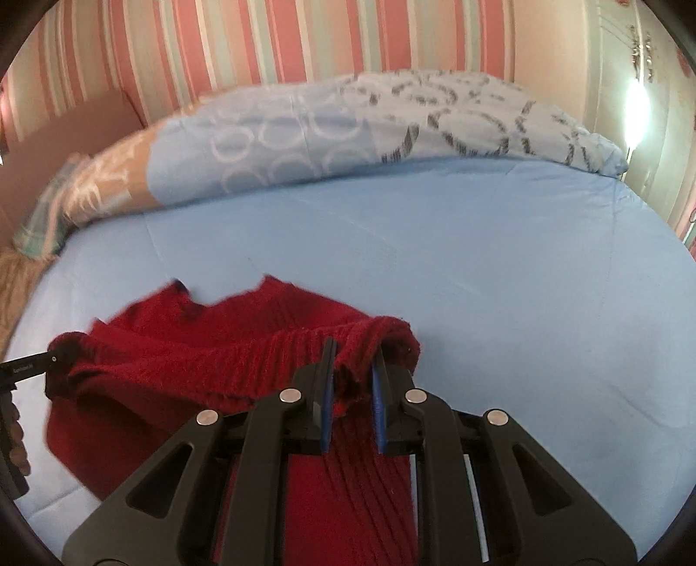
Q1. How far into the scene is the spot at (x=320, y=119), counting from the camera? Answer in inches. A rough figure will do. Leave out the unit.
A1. 16

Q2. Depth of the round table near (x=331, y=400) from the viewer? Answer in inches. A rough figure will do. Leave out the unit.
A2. no round table visible

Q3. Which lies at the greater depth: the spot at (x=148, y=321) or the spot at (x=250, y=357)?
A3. spot at (x=148, y=321)

